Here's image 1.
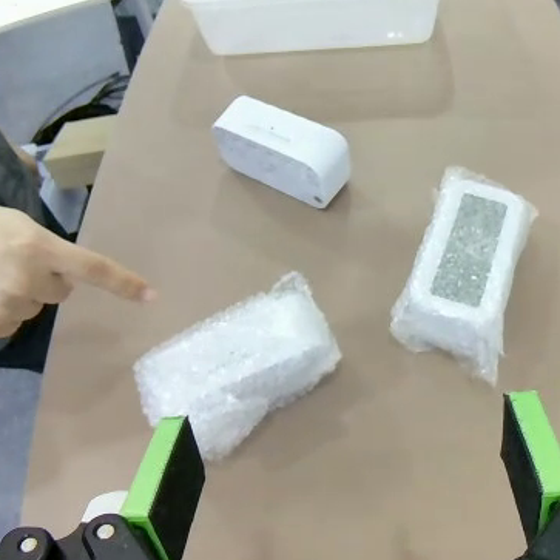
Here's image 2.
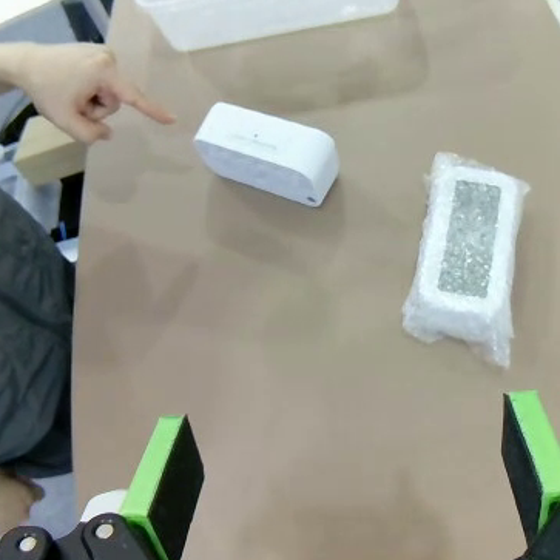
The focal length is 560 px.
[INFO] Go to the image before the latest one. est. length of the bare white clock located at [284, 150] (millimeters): 142
